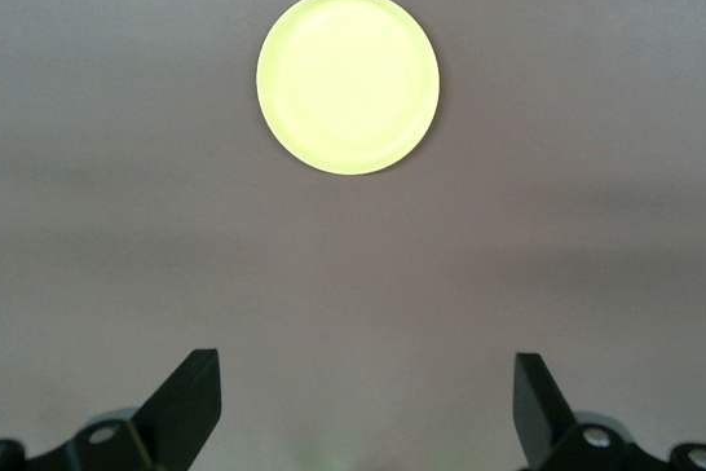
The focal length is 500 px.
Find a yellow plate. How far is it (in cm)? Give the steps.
Pixel: (348, 74)
Endpoints: (257, 82), (437, 82)
Apparent size = 437 − 257 = 180 px
True size ≈ 18.1 cm
Distance from the camera = focal length × true size ÷ apparent size = 500 × 18.1 ÷ 180 = 50.3 cm
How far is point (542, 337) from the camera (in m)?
0.58
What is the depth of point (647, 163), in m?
0.53
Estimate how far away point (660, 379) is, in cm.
58.9
